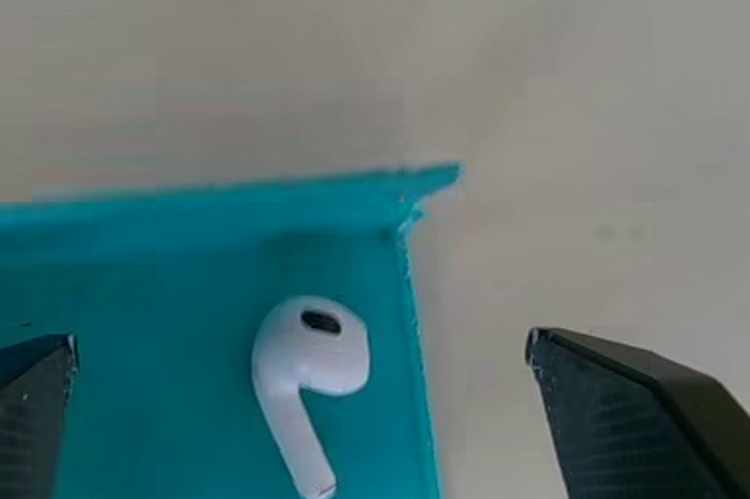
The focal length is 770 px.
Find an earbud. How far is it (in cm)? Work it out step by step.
Position in the image: (307, 360)
Edge pixels: (283, 460), (328, 299)
Apparent size = √((328 − 283)² + (460 − 299)²) = 167 px
True size ≈ 2.6 cm
Depth = focal length × true size ÷ apparent size = 770 × 2.6 ÷ 167 = 12.0 cm
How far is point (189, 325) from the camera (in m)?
0.123
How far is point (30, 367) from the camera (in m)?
0.085
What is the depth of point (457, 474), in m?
0.128
